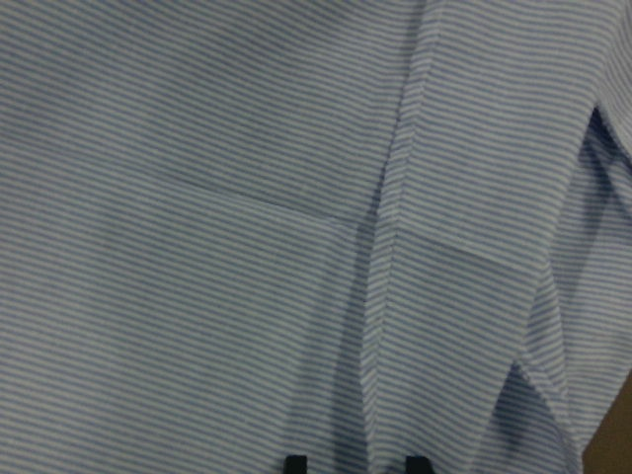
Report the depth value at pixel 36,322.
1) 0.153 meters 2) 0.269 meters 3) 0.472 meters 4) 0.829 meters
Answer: 1
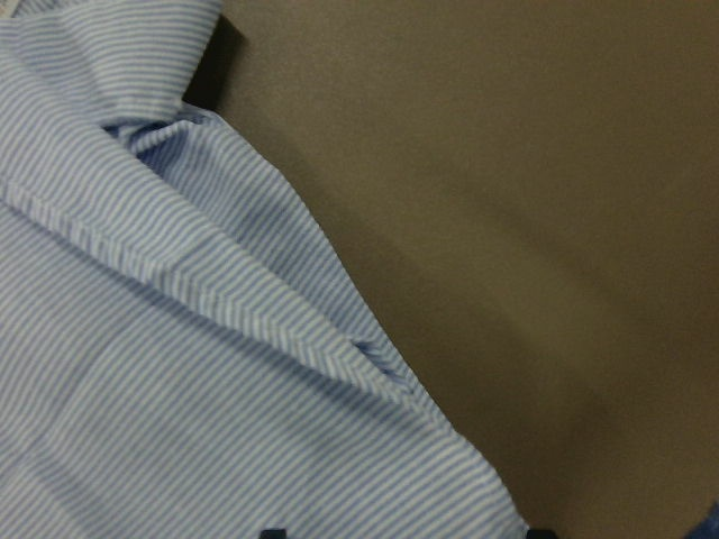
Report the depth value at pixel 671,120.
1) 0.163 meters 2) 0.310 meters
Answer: 1
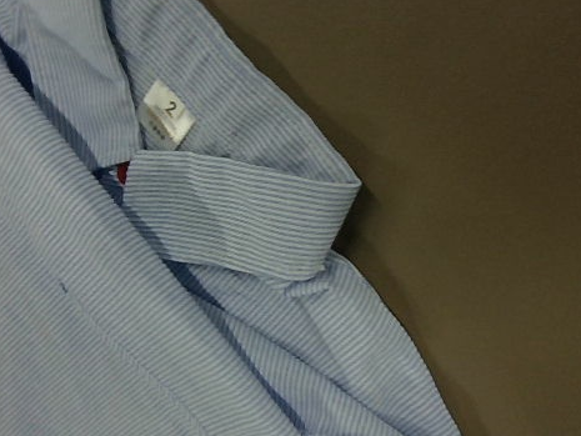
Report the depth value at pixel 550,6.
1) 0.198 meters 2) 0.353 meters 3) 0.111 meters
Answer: 1
